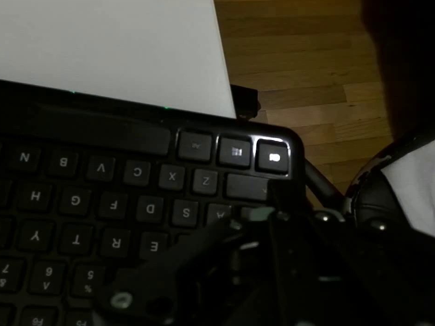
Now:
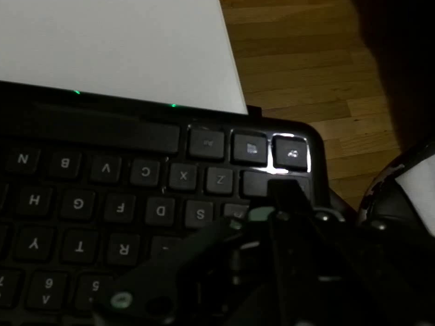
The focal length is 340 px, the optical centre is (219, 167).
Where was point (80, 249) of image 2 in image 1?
[77, 242]
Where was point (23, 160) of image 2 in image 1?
[25, 159]
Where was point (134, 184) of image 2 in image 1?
[126, 183]
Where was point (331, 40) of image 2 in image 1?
[332, 22]
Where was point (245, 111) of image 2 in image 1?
[233, 114]
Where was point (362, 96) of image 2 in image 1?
[359, 81]
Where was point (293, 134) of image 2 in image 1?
[276, 139]
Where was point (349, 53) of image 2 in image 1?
[349, 36]
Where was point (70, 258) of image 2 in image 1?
[68, 250]
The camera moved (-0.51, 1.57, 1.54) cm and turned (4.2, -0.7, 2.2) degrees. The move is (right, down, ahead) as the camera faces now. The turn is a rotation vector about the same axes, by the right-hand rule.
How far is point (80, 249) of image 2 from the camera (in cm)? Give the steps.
Same point in image 1: (77, 242)
Lens distortion: small
Without the rotation = (77, 242) rotated by (-4.2, 0.7, -2.2) degrees = (83, 274)
Shift in y = 274 − 249 = 25 px
Pixels from centre = 274 − 167 = 107 px
Depth = (focal length × move down − pixels from centre × move ahead) / shift = (340 × 1.57 − 107 × 1.54) / 25 = (533.8 − 164.78) / 25 = 369.02 / 25 = 14.8 cm
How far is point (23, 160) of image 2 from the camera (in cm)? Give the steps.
Same point in image 1: (25, 159)
Lens distortion: small
Without the rotation = (25, 159) rotated by (-4.2, 0.7, -2.2) degrees = (30, 191)
Shift in y = 191 − 160 = 31 px
Pixels from centre = 191 − 167 = 24 px
Depth = (focal length × move down − pixels from centre × move ahead) / shift = (340 × 1.57 − 24 × 1.54) / 31 = (533.8 − 36.96) / 31 = 496.84 / 31 = 16.0 cm
